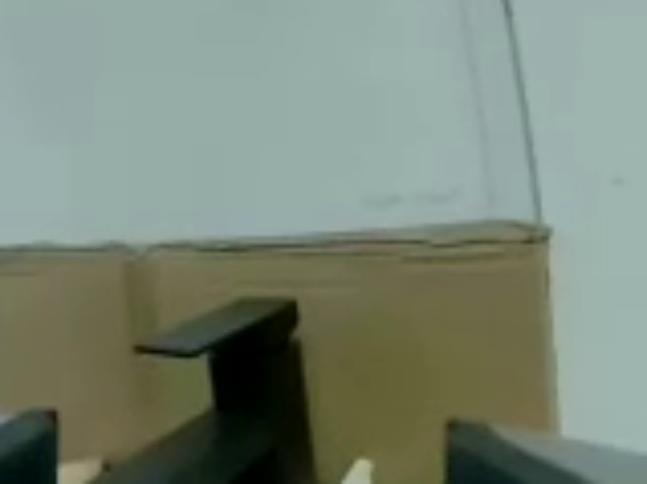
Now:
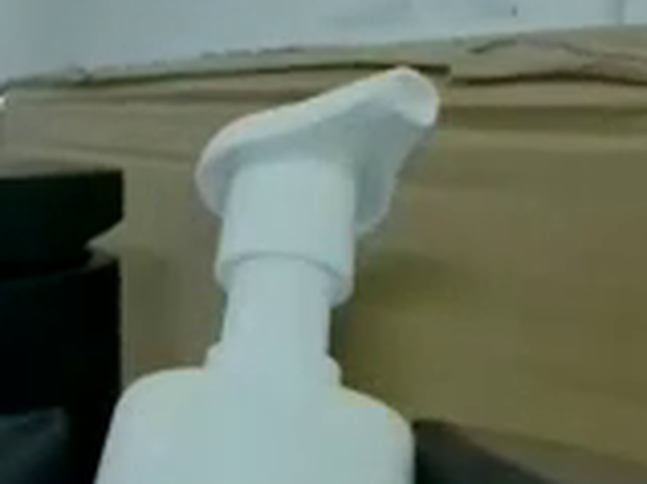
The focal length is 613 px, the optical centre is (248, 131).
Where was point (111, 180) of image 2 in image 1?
[296, 307]
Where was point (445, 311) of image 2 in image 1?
[442, 334]
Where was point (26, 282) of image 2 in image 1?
[279, 358]
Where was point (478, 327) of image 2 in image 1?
[455, 338]
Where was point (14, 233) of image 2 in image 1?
[271, 339]
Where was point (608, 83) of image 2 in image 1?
[489, 246]
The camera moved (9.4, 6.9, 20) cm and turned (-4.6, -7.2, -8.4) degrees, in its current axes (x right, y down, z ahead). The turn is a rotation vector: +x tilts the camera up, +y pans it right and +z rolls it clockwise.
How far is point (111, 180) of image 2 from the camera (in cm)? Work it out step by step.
Same point in image 1: (296, 307)
Lens distortion: small
Without the rotation = (296, 307) rotated by (4.6, 7.2, 8.4) degrees = (350, 268)
Disparity in x = 350 - 111 = 239 px
Pixels from centre = 350 - 248 = 102 px
Depth = (focal length * move right - pixels from centre * move ahead) / disparity = (613 * 9.4 - 102 * 20) / 239 = (5762.2 - 2040) / 239 = 3722.2 / 239 = 15.6 cm
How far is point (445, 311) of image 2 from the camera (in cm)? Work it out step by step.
Same point in image 1: (442, 334)
Lens distortion: too large to triangulate
Estimated depth ≈ 13.2 cm
